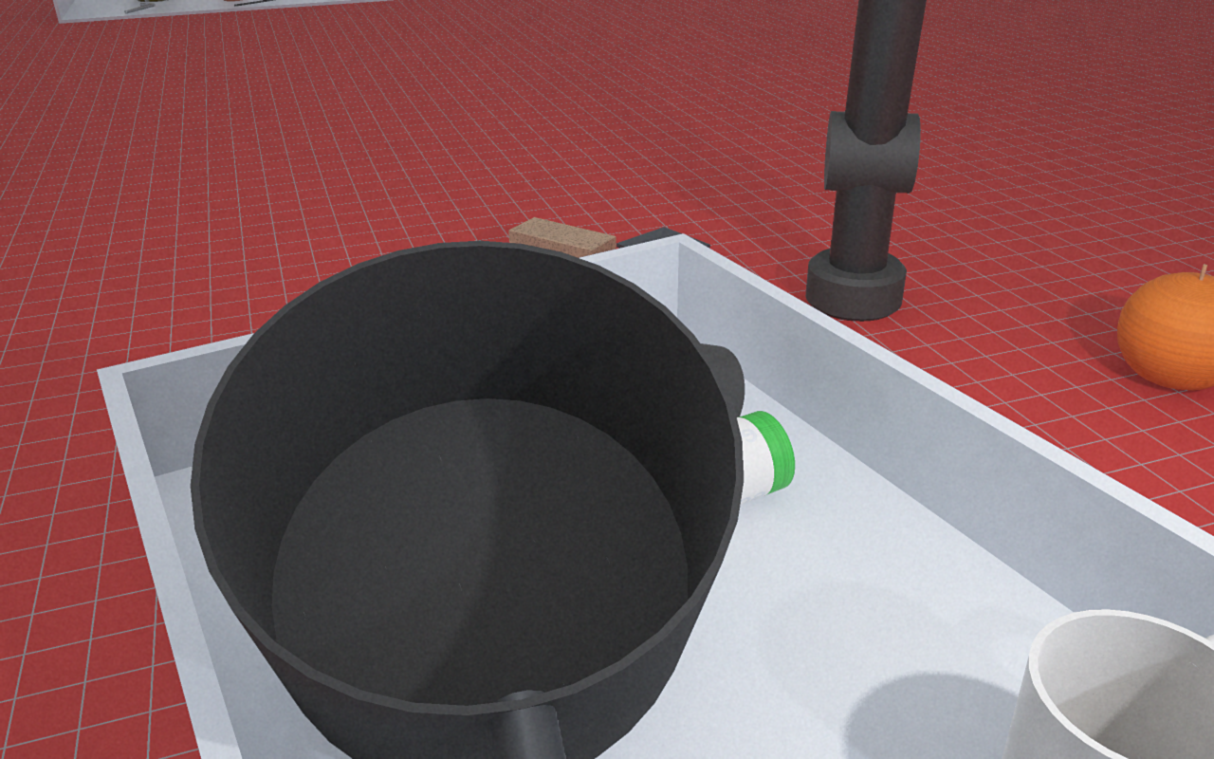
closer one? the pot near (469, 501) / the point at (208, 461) The point at (208, 461).
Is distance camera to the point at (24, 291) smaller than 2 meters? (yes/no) Yes.
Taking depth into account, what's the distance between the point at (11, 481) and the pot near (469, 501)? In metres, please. ~0.323 meters.
